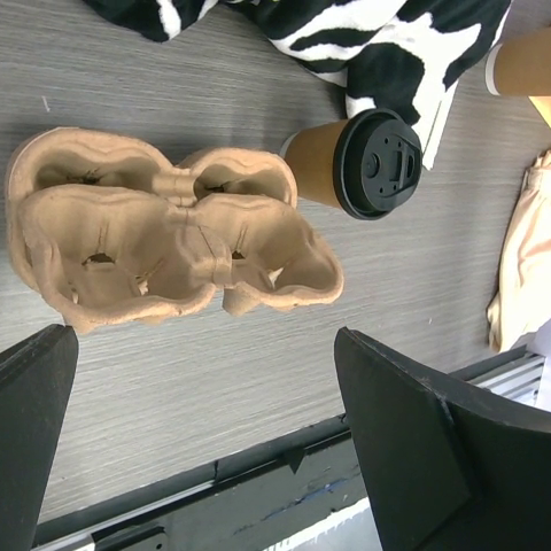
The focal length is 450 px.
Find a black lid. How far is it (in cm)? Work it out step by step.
Location: (378, 157)
Opposite edges: (377, 109), (377, 218)
Span in pixels = 218 - 109 = 109 px
Real span ≈ 8.7 cm
Distance from the camera = focal length × real span / span in pixels = 450 × 8.7 / 109 = 35.9 cm
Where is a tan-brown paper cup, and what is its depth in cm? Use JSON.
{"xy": [536, 63], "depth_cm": 51.4}
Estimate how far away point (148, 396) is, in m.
0.406
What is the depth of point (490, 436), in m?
0.067
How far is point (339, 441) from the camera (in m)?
0.577
